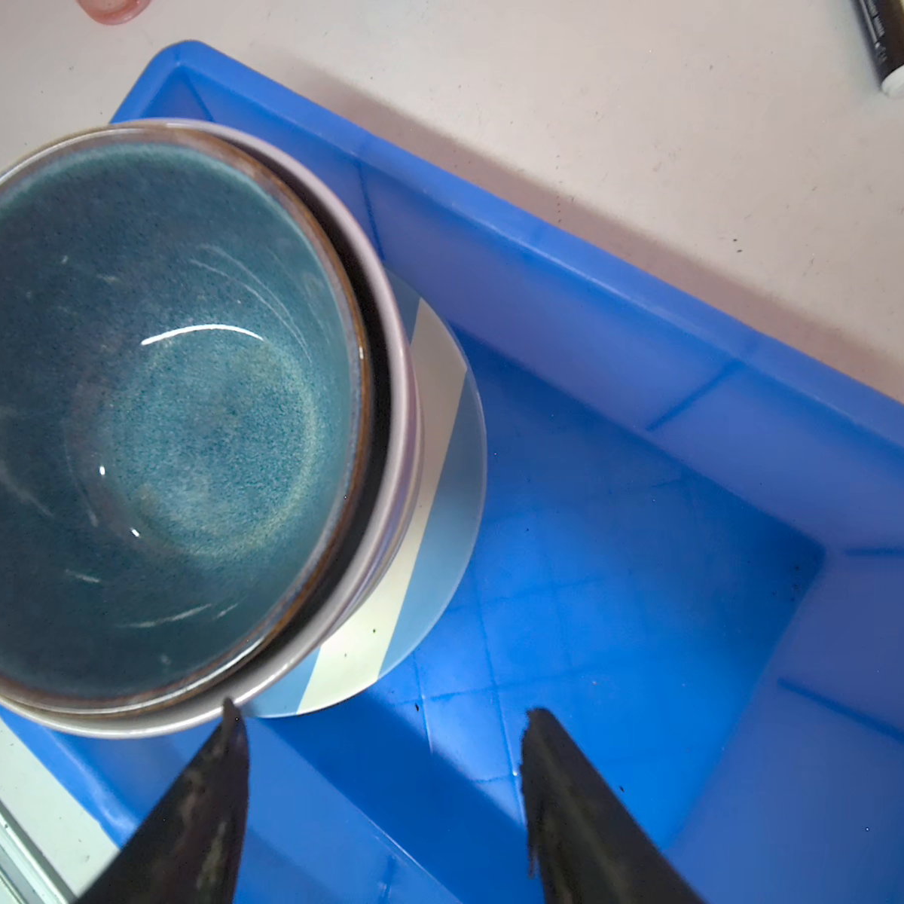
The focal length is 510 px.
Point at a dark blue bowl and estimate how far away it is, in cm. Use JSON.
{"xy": [122, 393], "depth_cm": 19.0}
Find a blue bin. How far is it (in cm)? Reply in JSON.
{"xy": [804, 607], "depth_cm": 22.1}
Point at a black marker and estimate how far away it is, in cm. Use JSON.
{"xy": [895, 51], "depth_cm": 24.8}
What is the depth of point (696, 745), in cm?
22.0
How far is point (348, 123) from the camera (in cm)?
19.5
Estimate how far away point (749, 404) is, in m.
0.17
